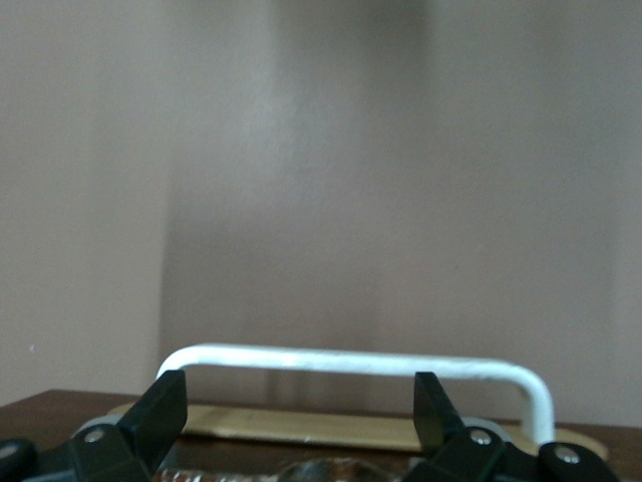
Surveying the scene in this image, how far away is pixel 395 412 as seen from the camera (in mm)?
301

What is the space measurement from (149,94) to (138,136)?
0.035m

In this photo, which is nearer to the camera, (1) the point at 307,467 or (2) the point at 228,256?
(1) the point at 307,467

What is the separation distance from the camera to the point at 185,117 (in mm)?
315

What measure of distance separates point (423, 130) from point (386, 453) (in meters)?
0.228

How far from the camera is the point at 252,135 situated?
1.022ft

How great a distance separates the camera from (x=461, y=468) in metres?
0.087

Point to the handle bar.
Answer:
(350, 363)

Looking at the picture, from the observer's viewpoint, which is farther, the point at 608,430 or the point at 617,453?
the point at 608,430

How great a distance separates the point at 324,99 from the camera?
0.308 metres

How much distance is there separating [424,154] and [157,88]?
0.223 metres

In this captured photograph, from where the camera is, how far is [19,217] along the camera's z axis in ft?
1.061

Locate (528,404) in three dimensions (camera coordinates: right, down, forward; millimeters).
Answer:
(135, 105, 255)

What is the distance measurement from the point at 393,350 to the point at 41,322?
29.0cm

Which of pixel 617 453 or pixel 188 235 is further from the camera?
pixel 188 235

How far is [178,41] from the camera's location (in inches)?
12.46

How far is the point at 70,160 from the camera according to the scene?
1.053 feet

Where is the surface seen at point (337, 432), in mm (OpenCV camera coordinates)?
(7, 96, 199)
